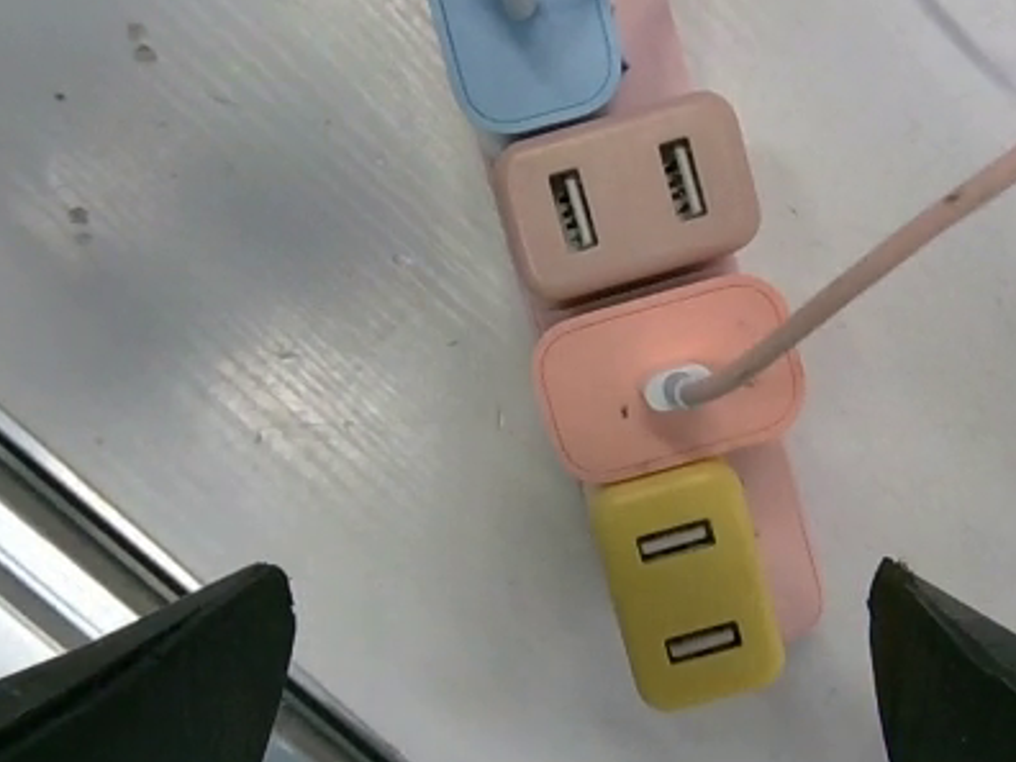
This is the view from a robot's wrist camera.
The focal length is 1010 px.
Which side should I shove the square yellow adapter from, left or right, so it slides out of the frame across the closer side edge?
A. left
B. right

A.

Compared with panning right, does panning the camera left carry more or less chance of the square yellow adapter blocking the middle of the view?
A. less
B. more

A.

